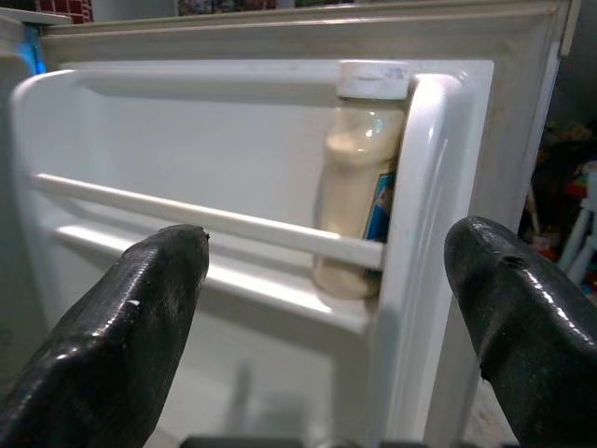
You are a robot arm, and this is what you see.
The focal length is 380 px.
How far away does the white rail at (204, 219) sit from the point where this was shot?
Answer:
Its depth is about 26.4 centimeters.
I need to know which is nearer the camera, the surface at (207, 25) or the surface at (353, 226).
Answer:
The surface at (353, 226) is nearer the lens.
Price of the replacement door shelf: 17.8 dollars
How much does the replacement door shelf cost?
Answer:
The replacement door shelf costs 17.8 dollars.
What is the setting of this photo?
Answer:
The inside of an open fridge door
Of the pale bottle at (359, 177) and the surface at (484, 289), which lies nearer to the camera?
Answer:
The surface at (484, 289).
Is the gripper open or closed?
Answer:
The gripper is open.
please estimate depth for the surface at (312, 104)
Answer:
27.2 centimeters, roughly.
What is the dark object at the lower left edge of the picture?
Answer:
A black gripper finger
